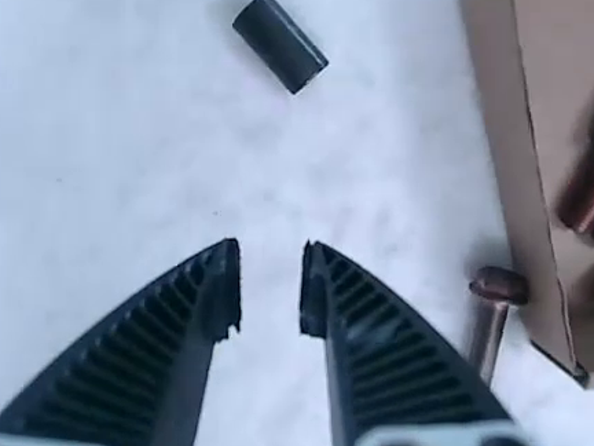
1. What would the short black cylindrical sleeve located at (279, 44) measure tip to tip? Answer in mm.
34 mm
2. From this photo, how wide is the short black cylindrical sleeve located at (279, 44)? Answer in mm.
17 mm
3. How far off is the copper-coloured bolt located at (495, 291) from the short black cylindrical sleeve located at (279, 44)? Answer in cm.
12.1 cm
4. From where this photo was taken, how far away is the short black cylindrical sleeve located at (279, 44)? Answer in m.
0.221 m
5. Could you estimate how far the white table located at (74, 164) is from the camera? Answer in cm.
23.3 cm
